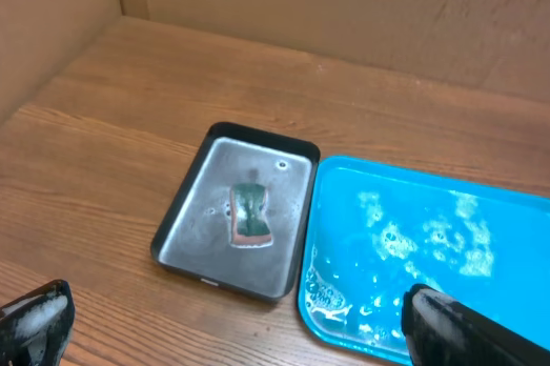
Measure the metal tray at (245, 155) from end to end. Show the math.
True span ≈ 19.4 cm
Opposite edges: (178, 190), (305, 225)
Span in pixels = √((305 − 178)² + (225 − 190)²) = 132 px
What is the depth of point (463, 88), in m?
0.733
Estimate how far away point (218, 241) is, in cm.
47.8
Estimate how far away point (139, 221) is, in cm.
50.0
